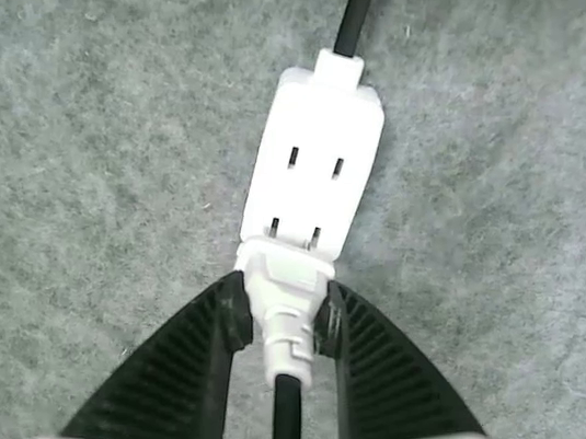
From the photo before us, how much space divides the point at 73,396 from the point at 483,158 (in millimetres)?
177

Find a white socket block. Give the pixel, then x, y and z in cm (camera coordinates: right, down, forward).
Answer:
(312,166), at (0.5, -1.4, 12.8)

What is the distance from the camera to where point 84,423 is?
3.22 inches

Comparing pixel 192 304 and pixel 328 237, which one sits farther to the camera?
pixel 328 237

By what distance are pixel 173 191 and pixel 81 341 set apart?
0.243ft

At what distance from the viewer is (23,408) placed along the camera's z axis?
20.5 centimetres

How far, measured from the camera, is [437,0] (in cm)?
12.5

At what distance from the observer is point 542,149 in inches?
5.49

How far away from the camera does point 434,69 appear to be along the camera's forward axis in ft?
0.434

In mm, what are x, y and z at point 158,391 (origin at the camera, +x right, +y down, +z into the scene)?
(-24, 31, 90)

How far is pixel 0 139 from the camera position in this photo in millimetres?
152

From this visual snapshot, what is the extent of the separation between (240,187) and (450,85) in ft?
0.224

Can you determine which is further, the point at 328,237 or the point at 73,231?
the point at 73,231

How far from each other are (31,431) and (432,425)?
192mm

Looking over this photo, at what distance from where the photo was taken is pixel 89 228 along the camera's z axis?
0.164 m

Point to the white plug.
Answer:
(286, 301)

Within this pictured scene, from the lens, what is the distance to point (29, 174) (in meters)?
0.157

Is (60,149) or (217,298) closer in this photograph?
(217,298)

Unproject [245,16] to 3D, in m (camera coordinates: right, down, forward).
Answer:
(-0.012, -0.053, 0.131)
